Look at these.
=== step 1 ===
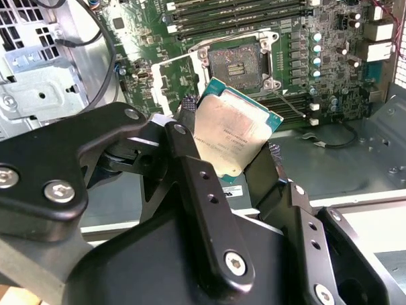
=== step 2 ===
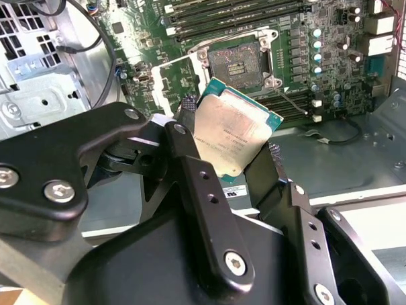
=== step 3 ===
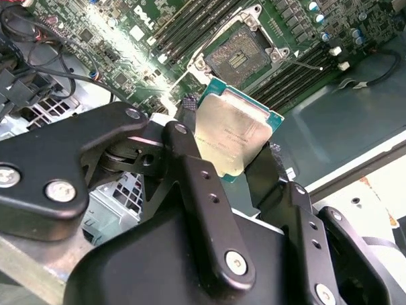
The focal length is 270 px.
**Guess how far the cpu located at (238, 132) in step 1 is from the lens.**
143mm

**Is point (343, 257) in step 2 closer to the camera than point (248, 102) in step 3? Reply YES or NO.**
YES

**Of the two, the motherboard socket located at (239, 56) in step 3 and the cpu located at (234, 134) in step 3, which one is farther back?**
the motherboard socket

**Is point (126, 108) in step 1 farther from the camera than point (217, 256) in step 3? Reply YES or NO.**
YES

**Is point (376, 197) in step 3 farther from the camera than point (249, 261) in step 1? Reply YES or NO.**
YES

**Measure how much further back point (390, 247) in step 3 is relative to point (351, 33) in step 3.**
47mm

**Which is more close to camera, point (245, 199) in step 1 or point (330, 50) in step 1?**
point (245, 199) in step 1

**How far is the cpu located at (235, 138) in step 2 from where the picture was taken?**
145mm

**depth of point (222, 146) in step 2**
148mm

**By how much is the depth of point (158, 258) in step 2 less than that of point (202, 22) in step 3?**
221mm

